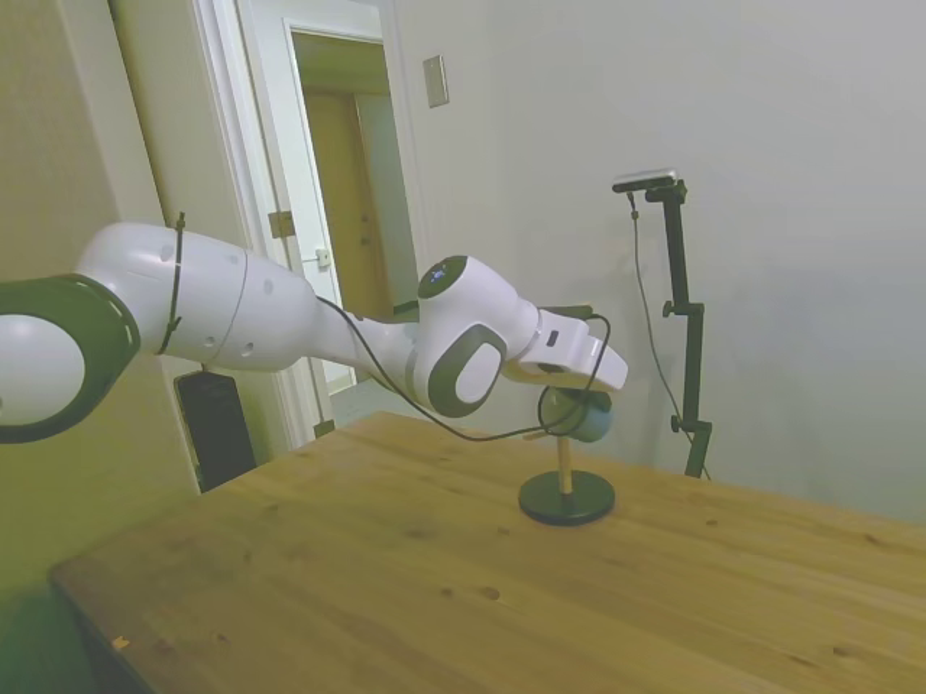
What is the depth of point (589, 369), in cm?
66.1
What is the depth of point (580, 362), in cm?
66.3
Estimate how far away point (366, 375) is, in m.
0.69
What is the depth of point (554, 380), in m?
0.76
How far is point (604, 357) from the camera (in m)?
0.67
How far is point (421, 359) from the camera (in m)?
0.62
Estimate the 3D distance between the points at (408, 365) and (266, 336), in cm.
19.7
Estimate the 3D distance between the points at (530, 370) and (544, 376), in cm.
7.4
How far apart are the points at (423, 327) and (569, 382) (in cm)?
22.4
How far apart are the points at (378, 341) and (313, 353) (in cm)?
9.4
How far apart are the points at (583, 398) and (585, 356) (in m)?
0.16
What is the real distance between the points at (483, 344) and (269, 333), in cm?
23.0
